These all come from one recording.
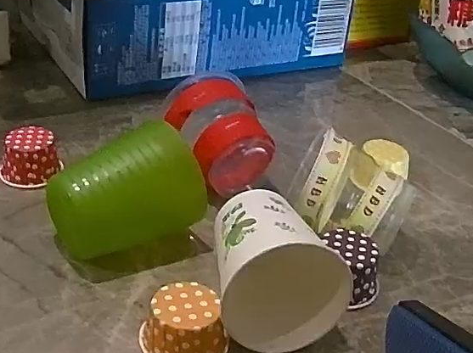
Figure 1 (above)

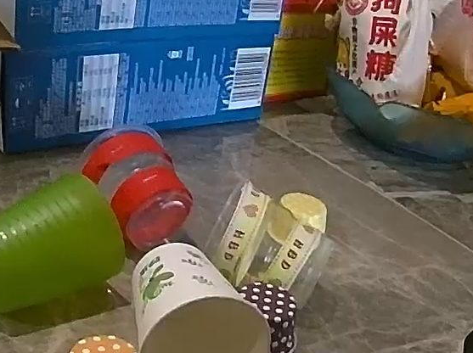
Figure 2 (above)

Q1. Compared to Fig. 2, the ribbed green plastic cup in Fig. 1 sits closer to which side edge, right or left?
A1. right

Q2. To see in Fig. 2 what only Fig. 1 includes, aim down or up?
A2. down

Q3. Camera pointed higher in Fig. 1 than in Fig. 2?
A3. no

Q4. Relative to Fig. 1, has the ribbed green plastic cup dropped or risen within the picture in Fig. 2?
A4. dropped

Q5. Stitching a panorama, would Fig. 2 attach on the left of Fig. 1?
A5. no

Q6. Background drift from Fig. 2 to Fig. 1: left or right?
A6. right

